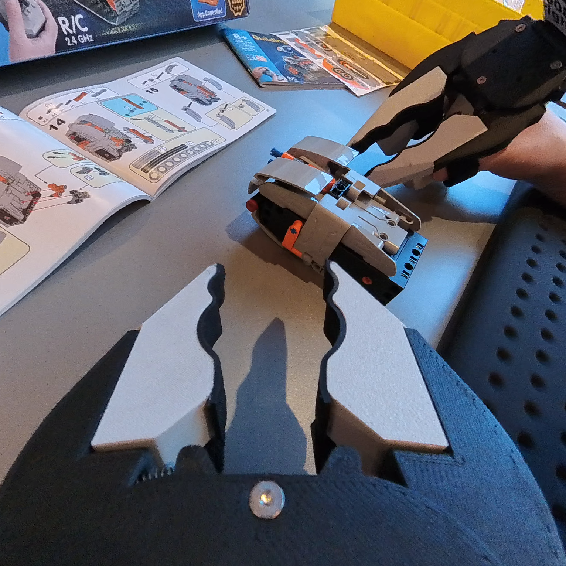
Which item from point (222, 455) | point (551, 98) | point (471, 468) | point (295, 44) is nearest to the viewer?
point (471, 468)

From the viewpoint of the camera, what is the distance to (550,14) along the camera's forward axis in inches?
8.24

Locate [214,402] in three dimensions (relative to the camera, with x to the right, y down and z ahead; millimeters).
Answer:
(-17, 29, 70)

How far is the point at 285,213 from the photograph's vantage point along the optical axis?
0.640 feet

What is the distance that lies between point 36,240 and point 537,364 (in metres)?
0.311

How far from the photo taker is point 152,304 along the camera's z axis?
0.171 metres

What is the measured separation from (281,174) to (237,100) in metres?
0.184

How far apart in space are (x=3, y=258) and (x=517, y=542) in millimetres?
226

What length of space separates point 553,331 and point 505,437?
0.670 ft

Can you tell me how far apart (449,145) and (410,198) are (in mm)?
68

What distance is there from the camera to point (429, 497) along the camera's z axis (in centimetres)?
5.3

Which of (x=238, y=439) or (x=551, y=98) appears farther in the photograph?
(x=551, y=98)

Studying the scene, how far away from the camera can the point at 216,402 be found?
0.071m

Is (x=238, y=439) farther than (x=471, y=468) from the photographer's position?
Yes

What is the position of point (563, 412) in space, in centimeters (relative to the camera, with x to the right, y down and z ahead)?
(16.4, 7.6, 17.7)

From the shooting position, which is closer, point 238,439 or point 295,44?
point 238,439

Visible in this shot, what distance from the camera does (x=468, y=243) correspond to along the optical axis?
0.280 meters

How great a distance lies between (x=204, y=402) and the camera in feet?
0.226

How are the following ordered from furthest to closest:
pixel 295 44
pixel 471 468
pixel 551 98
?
pixel 295 44
pixel 551 98
pixel 471 468

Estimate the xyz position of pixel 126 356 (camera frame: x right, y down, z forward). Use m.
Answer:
(-0.044, 0.021, 0.082)

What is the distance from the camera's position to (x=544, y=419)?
0.170 meters

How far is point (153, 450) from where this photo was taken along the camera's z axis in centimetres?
6.1

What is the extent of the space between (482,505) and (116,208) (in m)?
0.209
